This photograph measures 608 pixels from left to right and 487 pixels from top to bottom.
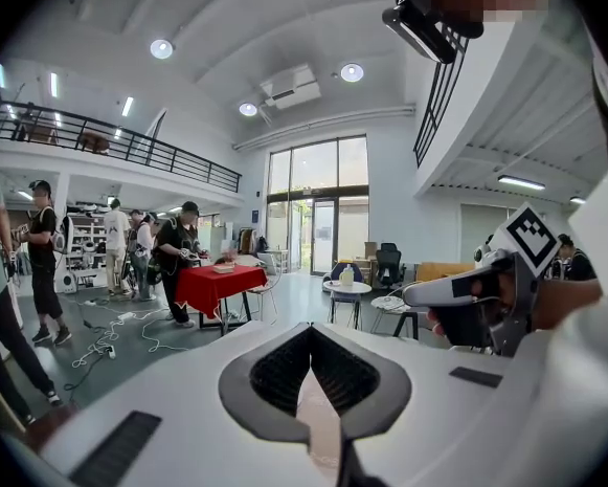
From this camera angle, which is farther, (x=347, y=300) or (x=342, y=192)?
(x=342, y=192)

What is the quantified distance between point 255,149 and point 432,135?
18.106 ft

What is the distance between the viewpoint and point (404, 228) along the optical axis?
337.1cm

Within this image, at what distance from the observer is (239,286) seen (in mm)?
1523

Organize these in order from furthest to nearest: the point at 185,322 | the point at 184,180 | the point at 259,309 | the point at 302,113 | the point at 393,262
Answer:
1. the point at 302,113
2. the point at 184,180
3. the point at 393,262
4. the point at 259,309
5. the point at 185,322

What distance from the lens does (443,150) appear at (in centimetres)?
151.6

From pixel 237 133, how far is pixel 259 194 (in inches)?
104.18

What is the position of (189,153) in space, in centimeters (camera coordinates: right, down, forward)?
(-334.5, -262.9, 370.9)

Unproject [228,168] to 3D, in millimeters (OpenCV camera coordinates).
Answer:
(-2716, -2709, 5101)

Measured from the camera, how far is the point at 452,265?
2.768 m

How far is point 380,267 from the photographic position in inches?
112.91

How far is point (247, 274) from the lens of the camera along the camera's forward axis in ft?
5.411

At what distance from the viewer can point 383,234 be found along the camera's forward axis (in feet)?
11.800

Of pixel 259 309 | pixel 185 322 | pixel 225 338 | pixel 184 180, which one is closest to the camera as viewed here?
pixel 225 338

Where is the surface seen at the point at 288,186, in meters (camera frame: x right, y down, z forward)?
(-0.519, -1.857, 5.022)

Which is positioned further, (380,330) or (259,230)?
(259,230)

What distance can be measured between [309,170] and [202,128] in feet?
12.428

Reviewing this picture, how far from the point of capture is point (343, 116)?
3.556m

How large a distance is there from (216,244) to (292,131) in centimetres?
458.7

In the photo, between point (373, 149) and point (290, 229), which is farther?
point (290, 229)

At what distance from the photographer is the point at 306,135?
14.689ft

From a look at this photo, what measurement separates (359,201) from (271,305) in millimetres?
3389

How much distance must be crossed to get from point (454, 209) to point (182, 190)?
690.6 centimetres
